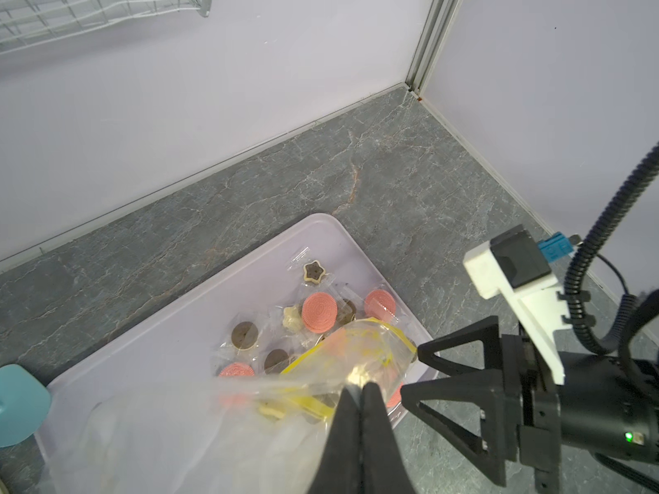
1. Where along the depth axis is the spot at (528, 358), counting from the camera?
Maybe 173 mm.
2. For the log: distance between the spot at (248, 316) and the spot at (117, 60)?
Best guess: 289 mm.
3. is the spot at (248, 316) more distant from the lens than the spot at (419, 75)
no
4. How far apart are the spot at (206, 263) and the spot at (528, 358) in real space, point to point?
About 368 mm, straight-line.
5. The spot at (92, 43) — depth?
Approximately 282 mm.
